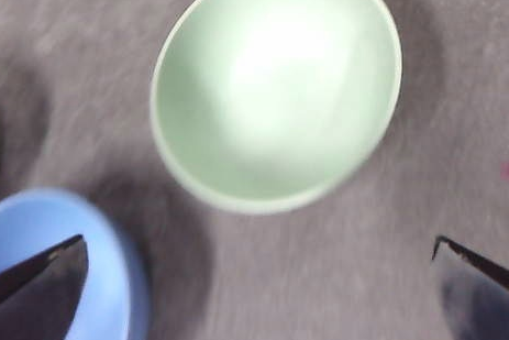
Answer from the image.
<question>Along the approach axis only, how far from the fingertips to the blue bowl at [102, 319]?</question>
<answer>13.8 cm</answer>
<question>how far left-right is the blue bowl at [102, 319] relative to the hand</question>
<answer>left: 10.0 cm</answer>
<question>Which way, up or down in its own camera frame, should the end effector shift to point directly at the blue bowl at [102, 319]?</question>
<answer>down</answer>
